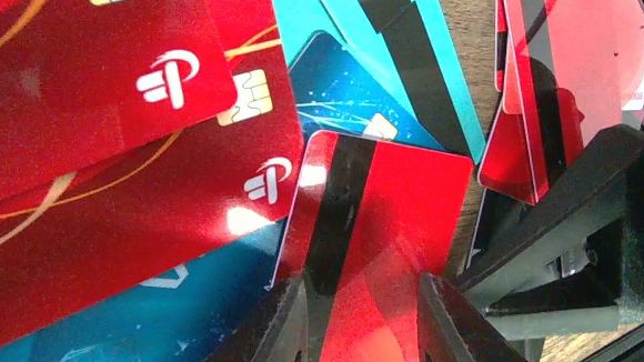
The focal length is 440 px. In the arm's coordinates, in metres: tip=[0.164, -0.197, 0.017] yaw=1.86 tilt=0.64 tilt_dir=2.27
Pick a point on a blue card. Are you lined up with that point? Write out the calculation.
Blue card: pixel (339, 97)
Spot straight below the gripper: (338, 283)
Gap right in the picture ≈ 0.001 m
Gap up in the picture ≈ 0.045 m
Picture right, in the arm's axes = (cos(yaw), sin(yaw)) = (cos(1.86), sin(1.86)) = (-0.285, 0.958)
Picture up, in the arm's axes = (-sin(yaw), cos(yaw)) = (-0.958, -0.285)
Move = gap right × picture right + gap up × picture up = 0.001 × (-0.285, 0.958) + 0.045 × (-0.958, -0.285) = (-0.043, -0.012) m
Goal = tip + move = (0.164, -0.197) + (-0.043, -0.012) = (0.121, -0.209) m
Distance to move = √((-0.043)² + (-0.012)²) = 0.045 m
Lined up (within 0.02 m)? 0.045 ≥ 0.02, so no
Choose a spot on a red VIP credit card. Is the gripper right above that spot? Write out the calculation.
Red VIP credit card: pixel (112, 60)
Spot straight below the gripper: (338, 283)
Gap right in the picture ≈ -0.043 m
Gap up in the picture ≈ 0.053 m
Picture right, in the arm's axes = (cos(yaw), sin(yaw)) = (cos(1.86), sin(1.86)) = (-0.285, 0.958)
Picture up, in the arm's axes = (-sin(yaw), cos(yaw)) = (-0.958, -0.285)
Move = gap right × picture right + gap up × picture up = -0.043 × (-0.285, 0.958) + 0.053 × (-0.958, -0.285) = (-0.039, -0.056) m
Goal = tip + move = (0.164, -0.197) + (-0.039, -0.056) = (0.125, -0.253) m
Distance to move = √((-0.039)² + (-0.056)²) = 0.068 m
Lined up (within 0.02 m)? 0.068 ≥ 0.02, so no
